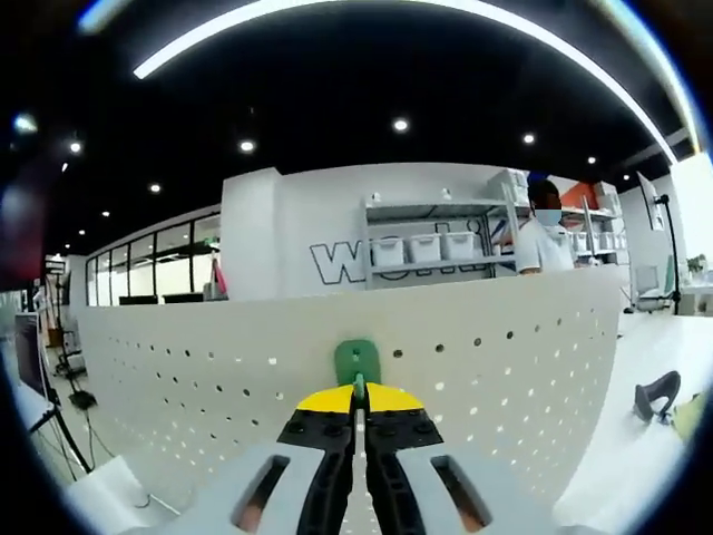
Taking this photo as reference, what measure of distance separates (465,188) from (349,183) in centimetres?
146.2

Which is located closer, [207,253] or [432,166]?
[432,166]

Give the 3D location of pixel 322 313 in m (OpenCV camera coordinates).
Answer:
(-0.022, 0.022, 0.136)

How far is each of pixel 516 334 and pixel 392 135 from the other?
3.08 m

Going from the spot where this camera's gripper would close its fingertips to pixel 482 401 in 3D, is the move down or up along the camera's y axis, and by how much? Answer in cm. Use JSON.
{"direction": "down", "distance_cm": 3.3}

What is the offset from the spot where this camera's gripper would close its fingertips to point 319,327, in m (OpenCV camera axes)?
(-0.035, -0.025, 0.008)

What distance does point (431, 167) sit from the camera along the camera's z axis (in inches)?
105.04

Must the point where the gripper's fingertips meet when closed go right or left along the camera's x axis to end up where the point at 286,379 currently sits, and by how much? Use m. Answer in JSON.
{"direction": "left", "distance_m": 0.058}

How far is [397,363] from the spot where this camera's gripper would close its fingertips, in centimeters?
1.3

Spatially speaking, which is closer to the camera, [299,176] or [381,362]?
[381,362]

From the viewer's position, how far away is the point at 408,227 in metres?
2.58

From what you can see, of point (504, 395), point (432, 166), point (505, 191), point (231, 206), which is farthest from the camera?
point (432, 166)

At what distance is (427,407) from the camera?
0.13 metres

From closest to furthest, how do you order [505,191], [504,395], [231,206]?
1. [504,395]
2. [505,191]
3. [231,206]

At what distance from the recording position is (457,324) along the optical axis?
0.438 ft

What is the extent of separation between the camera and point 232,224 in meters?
2.40

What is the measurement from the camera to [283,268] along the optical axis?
256.9cm

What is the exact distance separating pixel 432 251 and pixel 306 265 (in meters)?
1.37

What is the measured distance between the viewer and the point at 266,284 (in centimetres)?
235.8

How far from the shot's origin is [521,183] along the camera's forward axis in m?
2.14

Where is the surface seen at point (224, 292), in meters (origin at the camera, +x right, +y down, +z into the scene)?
(-1.488, 0.187, 2.289)

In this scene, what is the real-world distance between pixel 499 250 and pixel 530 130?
6.501 feet

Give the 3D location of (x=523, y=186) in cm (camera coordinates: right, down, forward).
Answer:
(191.2, -104.2, 213.2)

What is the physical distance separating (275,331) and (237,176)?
3007 millimetres

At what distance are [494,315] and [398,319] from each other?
6.4 centimetres

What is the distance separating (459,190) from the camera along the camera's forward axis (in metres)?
2.64

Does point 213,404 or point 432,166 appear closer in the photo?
point 213,404
